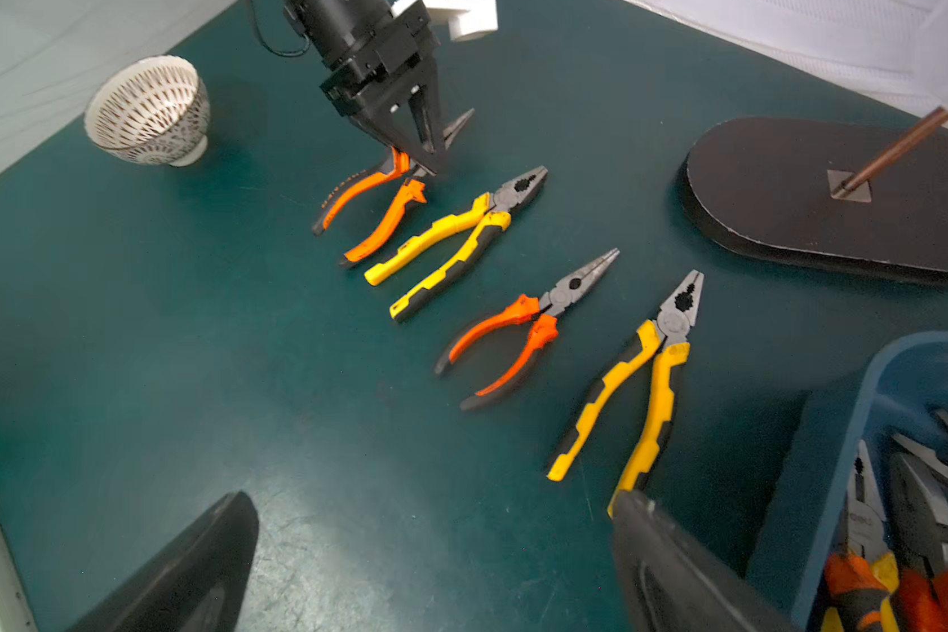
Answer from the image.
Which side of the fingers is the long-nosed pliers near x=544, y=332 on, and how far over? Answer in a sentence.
To line the gripper up with the long-nosed pliers near x=544, y=332, it needs to move 8.4 centimetres right.

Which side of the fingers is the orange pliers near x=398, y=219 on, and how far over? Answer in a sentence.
To line the gripper up with the orange pliers near x=398, y=219, it needs to move 2.9 centimetres left.

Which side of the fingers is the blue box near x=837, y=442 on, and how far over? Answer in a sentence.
To line the gripper up with the blue box near x=837, y=442, it needs to move 20.9 centimetres right.

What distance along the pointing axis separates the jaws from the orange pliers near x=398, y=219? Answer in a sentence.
The orange pliers near x=398, y=219 lie ahead of the gripper tips, along the gripper axis, by 27.7 centimetres.

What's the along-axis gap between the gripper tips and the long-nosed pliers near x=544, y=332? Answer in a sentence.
The fingertips would come level with the long-nosed pliers near x=544, y=332 after a forward move of 18.3 centimetres.

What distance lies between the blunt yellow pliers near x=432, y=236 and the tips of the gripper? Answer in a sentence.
The blunt yellow pliers near x=432, y=236 lie roughly 26.0 centimetres from the fingertips.

